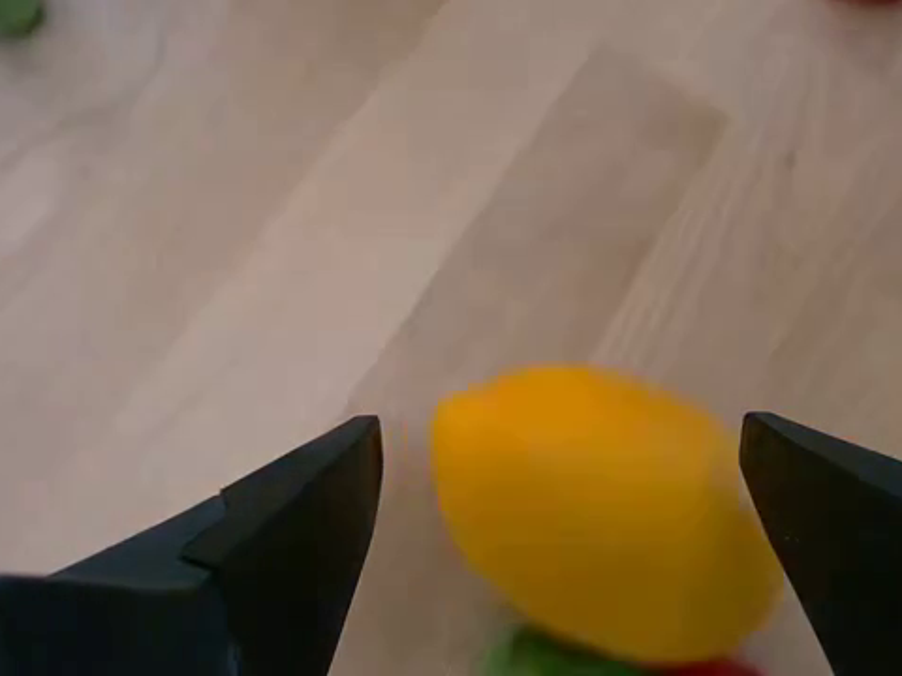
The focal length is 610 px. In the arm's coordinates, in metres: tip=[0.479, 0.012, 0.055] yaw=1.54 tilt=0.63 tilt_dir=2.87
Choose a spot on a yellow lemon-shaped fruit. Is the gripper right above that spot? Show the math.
Yellow lemon-shaped fruit: at (602, 507)
Spot straight below the gripper: (553, 452)
Error right in the image ≈ 0.009 m
Error up in the image ≈ -0.010 m
Image right, in the arm's axes = (cos(yaw), sin(yaw)) = (cos(1.54), sin(1.54)) = (0.031, 1.000)
Image up, in the arm's axes = (-sin(yaw), cos(yaw)) = (-1.000, 0.031)
Move = error right × image right + error up × image up = 0.009 × (0.031, 1.000) + (-0.010) × (-1.000, 0.031) = (0.010, 0.009) m
New position = tip + move = (0.479, 0.012) + (0.010, 0.009) = (0.489, 0.021) m
Length of the move = √(0.010² + 0.009²) = 0.013 m
Lined up (within 0.02 m)? 0.013 < 0.02, so yes
